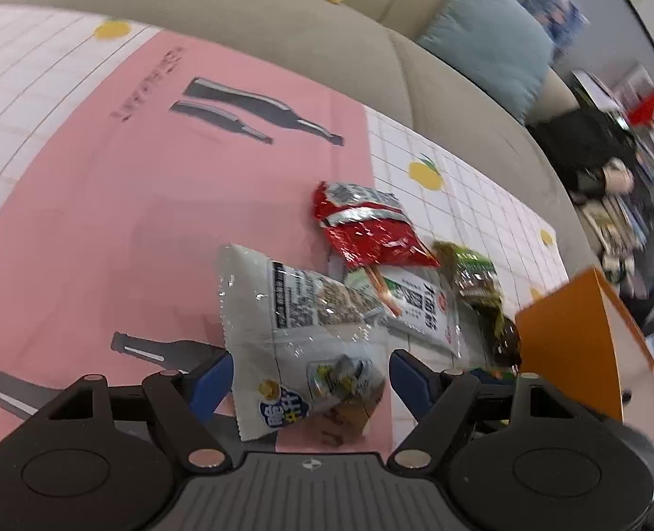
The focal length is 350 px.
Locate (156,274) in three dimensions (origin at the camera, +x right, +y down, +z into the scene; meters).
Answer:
(-0.103, 0.005, 0.194)

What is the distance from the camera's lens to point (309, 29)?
516 mm

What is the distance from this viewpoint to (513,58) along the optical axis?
2.861 feet

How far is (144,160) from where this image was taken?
23.0 centimetres

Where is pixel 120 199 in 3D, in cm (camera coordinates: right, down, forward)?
(-14.0, -4.6, 20.5)

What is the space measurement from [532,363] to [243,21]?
599 mm

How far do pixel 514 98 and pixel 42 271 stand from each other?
1.232 m

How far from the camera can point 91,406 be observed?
0.075 meters

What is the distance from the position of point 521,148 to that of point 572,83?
3.040ft

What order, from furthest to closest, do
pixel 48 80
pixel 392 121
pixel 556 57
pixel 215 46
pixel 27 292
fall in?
pixel 556 57 → pixel 392 121 → pixel 215 46 → pixel 48 80 → pixel 27 292

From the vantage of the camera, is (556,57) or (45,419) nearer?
(45,419)

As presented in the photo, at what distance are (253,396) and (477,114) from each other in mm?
802

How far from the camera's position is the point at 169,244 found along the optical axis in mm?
209

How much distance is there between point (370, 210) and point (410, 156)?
0.195 metres

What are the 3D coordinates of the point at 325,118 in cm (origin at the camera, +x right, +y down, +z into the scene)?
(-0.1, -17.1, 38.1)

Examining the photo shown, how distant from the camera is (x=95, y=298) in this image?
0.548 feet

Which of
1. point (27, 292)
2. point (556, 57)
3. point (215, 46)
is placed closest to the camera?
point (27, 292)

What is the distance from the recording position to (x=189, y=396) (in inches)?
3.67

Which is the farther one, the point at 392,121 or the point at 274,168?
the point at 392,121

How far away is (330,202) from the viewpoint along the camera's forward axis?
0.275m

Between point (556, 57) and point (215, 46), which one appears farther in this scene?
point (556, 57)

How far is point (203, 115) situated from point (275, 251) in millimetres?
153

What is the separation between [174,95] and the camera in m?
0.281
